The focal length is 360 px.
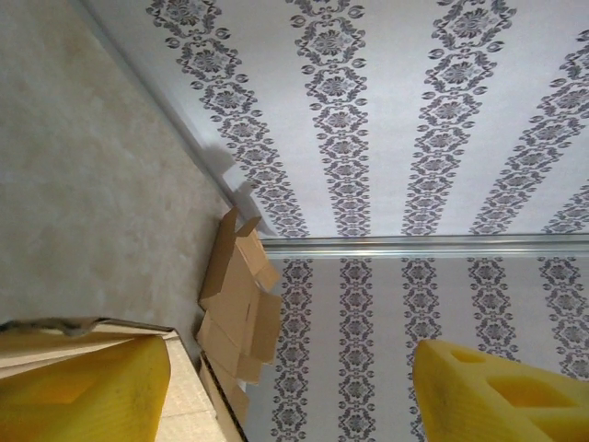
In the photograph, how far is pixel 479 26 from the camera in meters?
0.337

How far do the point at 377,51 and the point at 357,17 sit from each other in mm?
46

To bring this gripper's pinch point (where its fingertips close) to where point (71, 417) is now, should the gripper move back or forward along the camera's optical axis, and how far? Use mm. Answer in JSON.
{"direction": "back", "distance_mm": 37}

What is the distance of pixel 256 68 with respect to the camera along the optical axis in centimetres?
39.9

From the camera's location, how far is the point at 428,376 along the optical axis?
83mm

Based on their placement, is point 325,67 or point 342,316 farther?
point 342,316

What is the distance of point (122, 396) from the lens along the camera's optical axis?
2.68 inches

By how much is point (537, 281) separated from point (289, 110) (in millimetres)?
625

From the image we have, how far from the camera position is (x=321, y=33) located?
355mm

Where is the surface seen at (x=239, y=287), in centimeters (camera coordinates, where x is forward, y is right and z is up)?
(66.0, -8.9, -11.6)

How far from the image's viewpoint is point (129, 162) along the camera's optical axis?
1.194 ft

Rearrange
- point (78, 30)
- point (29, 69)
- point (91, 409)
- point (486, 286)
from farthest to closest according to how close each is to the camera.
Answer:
point (486, 286) → point (78, 30) → point (29, 69) → point (91, 409)

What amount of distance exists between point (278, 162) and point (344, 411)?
495 millimetres

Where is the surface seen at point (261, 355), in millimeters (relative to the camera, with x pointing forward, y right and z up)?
(705, -52, -257)

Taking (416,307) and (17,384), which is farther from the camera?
(416,307)

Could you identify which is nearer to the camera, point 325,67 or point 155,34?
point 155,34

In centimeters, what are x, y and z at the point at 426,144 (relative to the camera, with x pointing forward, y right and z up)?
(50.4, 19.3, 11.2)

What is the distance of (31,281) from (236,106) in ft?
0.980

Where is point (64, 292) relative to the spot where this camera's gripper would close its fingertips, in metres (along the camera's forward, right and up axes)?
(0.188, -0.176, -0.019)

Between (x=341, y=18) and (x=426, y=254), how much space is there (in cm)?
57.9

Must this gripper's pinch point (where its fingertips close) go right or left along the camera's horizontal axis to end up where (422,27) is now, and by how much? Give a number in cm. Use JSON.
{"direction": "right", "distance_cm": 12.7}

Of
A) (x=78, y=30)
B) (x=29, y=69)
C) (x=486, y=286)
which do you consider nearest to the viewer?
(x=29, y=69)

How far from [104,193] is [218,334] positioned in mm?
312

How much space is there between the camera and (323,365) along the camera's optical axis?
29.25 inches

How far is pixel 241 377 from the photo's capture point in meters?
0.642

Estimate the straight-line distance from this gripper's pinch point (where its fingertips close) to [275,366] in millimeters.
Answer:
719

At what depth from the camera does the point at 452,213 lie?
2.232 ft
